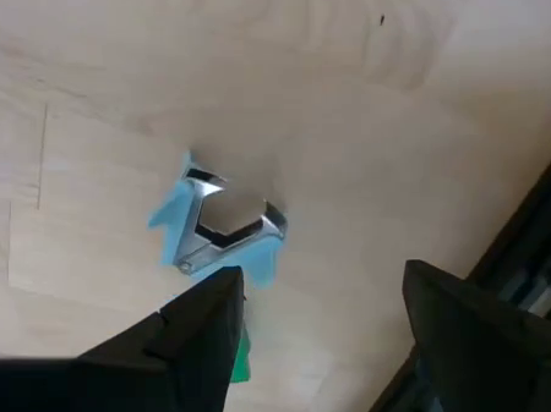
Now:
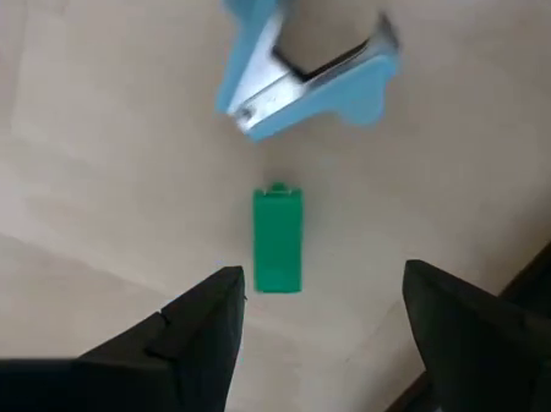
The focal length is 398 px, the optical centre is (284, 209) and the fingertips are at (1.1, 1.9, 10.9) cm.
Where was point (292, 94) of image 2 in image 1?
[215, 255]
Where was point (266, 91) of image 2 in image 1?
[198, 252]
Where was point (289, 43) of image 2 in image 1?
[208, 222]
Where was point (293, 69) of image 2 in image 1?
[212, 240]
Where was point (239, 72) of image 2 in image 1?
[176, 240]
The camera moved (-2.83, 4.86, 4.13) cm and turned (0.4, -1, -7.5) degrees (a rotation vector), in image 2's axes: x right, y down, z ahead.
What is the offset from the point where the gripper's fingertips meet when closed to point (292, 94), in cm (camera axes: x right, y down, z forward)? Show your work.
Match in image 1: (215, 255)
Lens distortion: small
Corrected for the turn = (215, 255) rotated by (-0.4, 1, 7.5) degrees = (216, 249)
Parallax in y = 249 - 94 = 155 px
Pixels from centre = 249 - 209 = 40 px
Depth = (focal length × move down - pixels from centre × move ahead) / parallax = (398 × 4.86 - 40 × 4.13) / 155 = (1934.28 - 165.2) / 155 = 1769.08 / 155 = 11.4 cm
Right of the camera = (x - centre x) × depth / focal length = (292 - 284) × 11.4 / 398 = 0.2 cm
Down from the camera = (y - centre y) × depth / focal length = (94 - 209) × 11.4 / 398 = -3.3 cm
Offset = (right, down, depth) - fingertips = (0.2, -3.3, 11.4) - (1.1, 1.9, 10.9) = (-0.9, -5.2, 0.5) cm
If I closed now, would that point be between the fingertips? no
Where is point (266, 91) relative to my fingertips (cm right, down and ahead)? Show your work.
Match in image 1: (198, 252)
Lens distortion: small
Corrected for the turn = (198, 252) rotated by (-0.4, 1, 7.5) degrees = (200, 244)
Parallax in y = 244 - 91 = 153 px
Pixels from centre = 244 - 209 = 35 px
Depth = (focal length × move down - pixels from centre × move ahead) / parallax = (398 × 4.86 - 35 × 4.13) / 153 = (1934.28 - 144.55) / 153 = 1789.73 / 153 = 11.7 cm
Right of the camera = (x - centre x) × depth / focal length = (266 - 284) × 11.7 / 398 = -0.5 cm
Down from the camera = (y - centre y) × depth / focal length = (91 - 209) × 11.7 / 398 = -3.5 cm
Offset = (right, down, depth) - fingertips = (-0.5, -3.5, 11.7) - (1.1, 1.9, 10.9) = (-1.6, -5.4, 0.8) cm
If I closed now, would that point be between the fingertips? no
